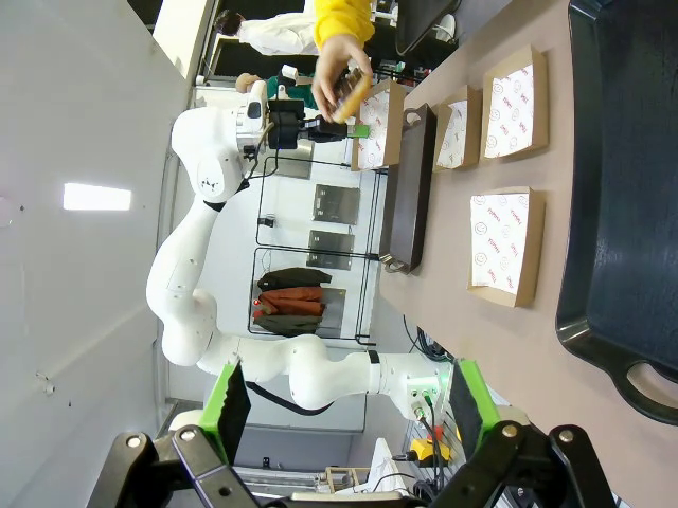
Query: what is distance of the spot at pixel column 525, row 202 to the camera
(Unit: centimetres) Reply in plain English.
Result: The z-distance from the camera to the spot at pixel column 525, row 202 is 43 cm.
Query: please estimate depth for the spot at pixel column 170, row 75
(Unit: centimetres) Reply in plain English.
Result: The depth at the spot at pixel column 170, row 75 is 314 cm.
Query: Let me know the depth of the spot at pixel column 280, row 19. (Unit: centimetres) Reply in plain English.
Result: The spot at pixel column 280, row 19 is at a depth of 210 cm.
Query: how about the spot at pixel column 170, row 376, is it farther than 1000 cm from the camera
Result: Nope
